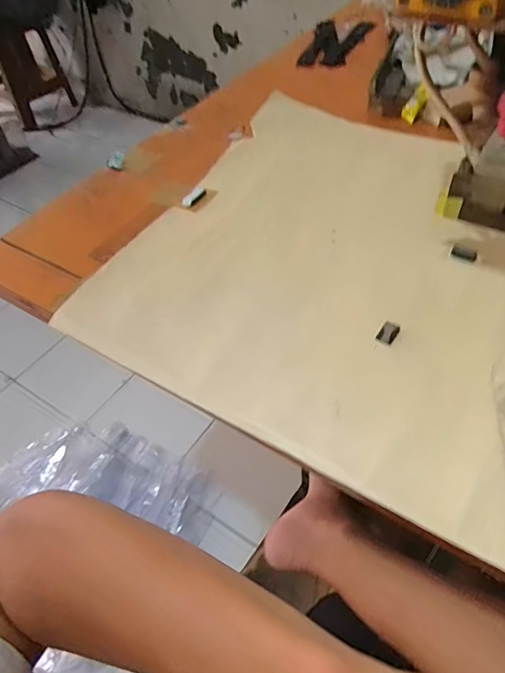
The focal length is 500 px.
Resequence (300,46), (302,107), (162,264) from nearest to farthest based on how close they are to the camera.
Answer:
1. (162,264)
2. (302,107)
3. (300,46)

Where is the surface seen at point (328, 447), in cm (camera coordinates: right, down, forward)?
(5.7, 8.3, 36.8)

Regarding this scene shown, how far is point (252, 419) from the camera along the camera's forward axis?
1.261ft

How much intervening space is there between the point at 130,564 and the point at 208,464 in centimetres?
96.4

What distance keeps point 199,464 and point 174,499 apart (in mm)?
99

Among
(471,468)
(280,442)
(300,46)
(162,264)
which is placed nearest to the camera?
(471,468)

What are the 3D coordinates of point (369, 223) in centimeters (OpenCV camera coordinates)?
(12.7, -12.3, 54.0)

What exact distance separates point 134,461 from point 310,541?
0.82 m

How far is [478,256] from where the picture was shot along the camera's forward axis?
0.48 m

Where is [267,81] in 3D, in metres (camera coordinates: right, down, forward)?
(0.026, -0.429, 0.831)

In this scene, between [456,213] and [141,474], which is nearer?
[456,213]

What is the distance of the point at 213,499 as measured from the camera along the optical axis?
3.975 feet

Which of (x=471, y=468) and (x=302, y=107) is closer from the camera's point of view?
(x=471, y=468)

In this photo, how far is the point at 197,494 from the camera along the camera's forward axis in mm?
1192

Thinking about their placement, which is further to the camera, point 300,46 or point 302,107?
point 300,46

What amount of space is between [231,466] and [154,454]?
239mm

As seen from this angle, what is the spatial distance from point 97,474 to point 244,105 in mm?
935

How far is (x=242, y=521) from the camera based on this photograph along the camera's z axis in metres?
1.23

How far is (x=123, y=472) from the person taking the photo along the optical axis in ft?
4.21

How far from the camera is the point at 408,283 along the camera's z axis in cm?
47.5

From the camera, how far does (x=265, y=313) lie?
0.46 m

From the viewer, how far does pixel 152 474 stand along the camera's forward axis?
122.5cm

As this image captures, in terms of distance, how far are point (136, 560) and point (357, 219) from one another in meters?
0.41
